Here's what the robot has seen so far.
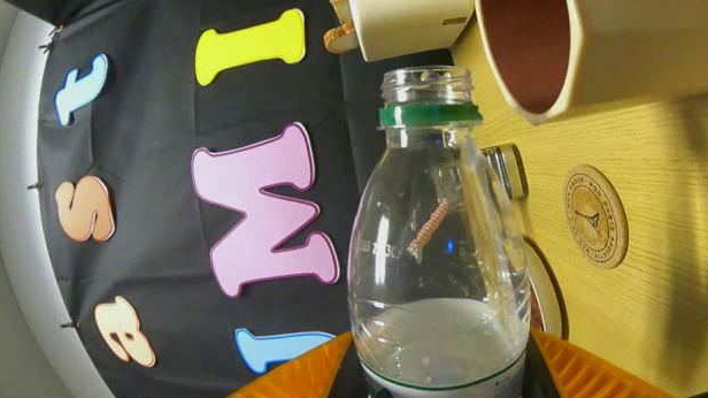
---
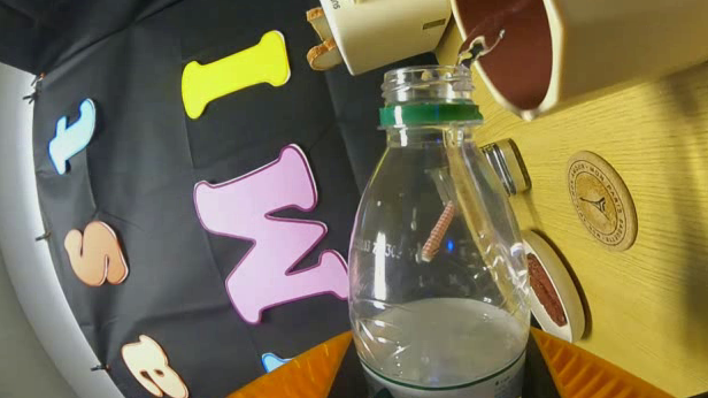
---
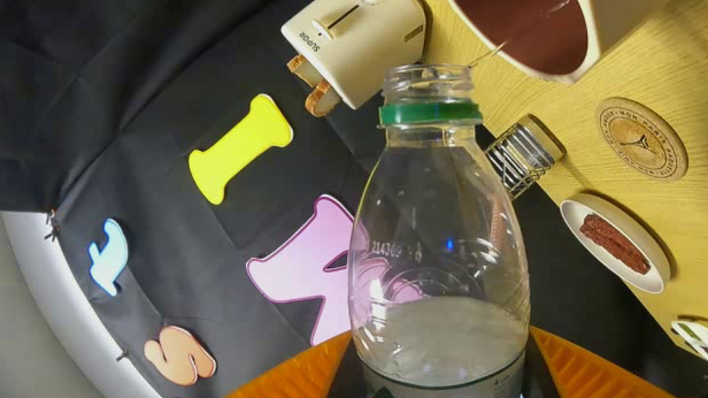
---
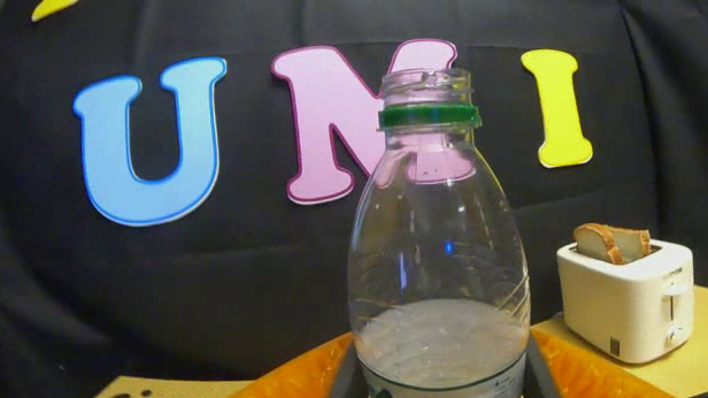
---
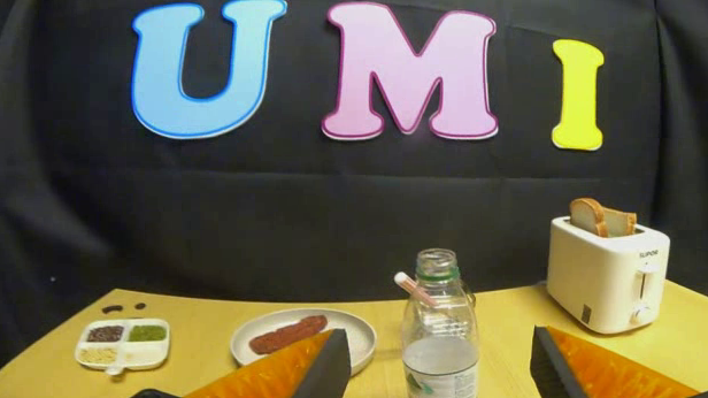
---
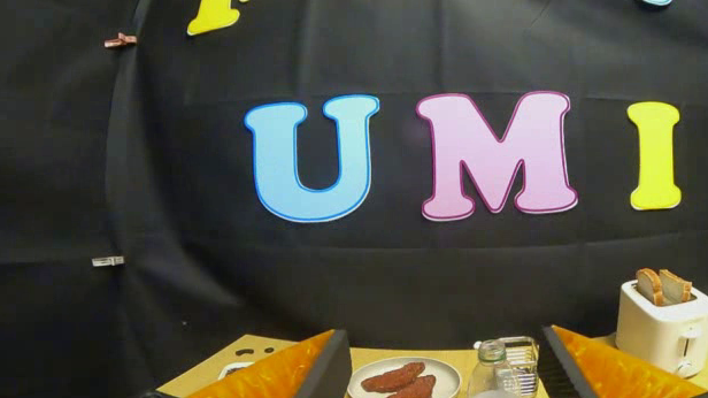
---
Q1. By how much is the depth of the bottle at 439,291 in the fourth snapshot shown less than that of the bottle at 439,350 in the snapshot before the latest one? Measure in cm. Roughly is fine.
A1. 15 cm

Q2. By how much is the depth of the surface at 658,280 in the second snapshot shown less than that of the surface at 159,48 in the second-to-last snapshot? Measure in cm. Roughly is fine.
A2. 41 cm

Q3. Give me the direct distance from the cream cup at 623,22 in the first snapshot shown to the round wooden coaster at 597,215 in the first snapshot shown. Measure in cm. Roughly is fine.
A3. 24 cm

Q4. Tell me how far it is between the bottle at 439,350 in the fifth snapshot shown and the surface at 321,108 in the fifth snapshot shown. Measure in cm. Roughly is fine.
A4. 53 cm

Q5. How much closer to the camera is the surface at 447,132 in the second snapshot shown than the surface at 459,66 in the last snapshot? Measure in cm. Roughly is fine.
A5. 66 cm

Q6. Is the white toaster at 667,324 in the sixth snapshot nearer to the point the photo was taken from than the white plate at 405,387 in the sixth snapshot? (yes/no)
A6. yes

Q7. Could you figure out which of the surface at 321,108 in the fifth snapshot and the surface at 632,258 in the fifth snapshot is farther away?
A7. the surface at 321,108 in the fifth snapshot

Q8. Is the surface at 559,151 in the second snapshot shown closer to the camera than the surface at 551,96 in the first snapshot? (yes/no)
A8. no

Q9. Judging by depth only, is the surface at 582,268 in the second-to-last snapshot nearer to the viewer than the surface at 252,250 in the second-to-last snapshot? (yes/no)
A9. yes

